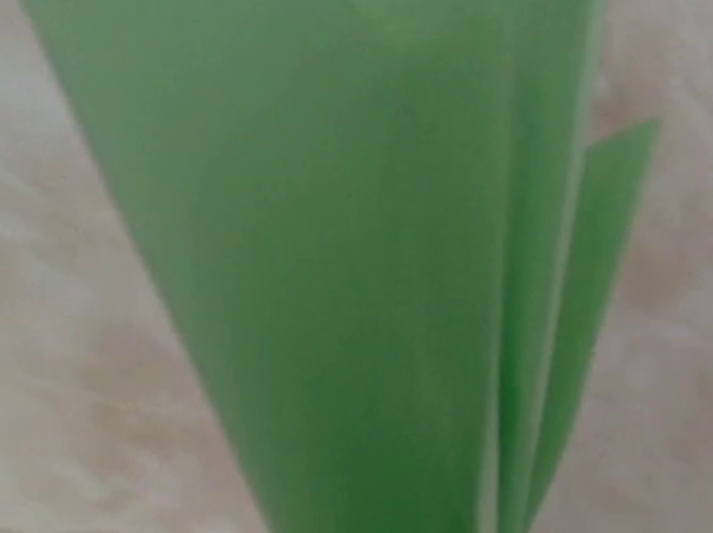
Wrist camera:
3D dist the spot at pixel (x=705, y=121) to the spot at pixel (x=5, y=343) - 28.7 centimeters
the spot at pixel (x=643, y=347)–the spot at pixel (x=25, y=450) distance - 22.6 centimeters
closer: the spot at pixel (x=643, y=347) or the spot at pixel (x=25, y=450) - the spot at pixel (x=25, y=450)
